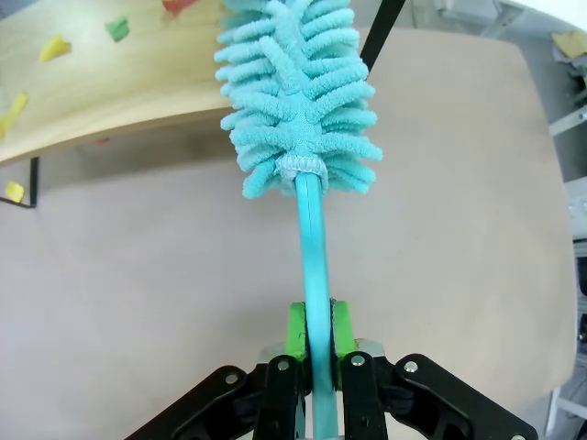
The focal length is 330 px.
Checking: how far is the spot at 16,130 from my camera right now? Approximately 206 millimetres
What's the range from the camera to the spot at 483,73? Approximately 430 millimetres
Looking at this photo, what's the depth of the spot at 204,162? Approximately 381 millimetres
Depth to the teal duster handle near 309,247, please. Approximately 123 millimetres
Identify the one closer to the camera: the spot at 457,412 or the spot at 328,364. The spot at 457,412
what is distance between the teal duster handle near 309,247 and the spot at 328,364 Approximately 46 millimetres
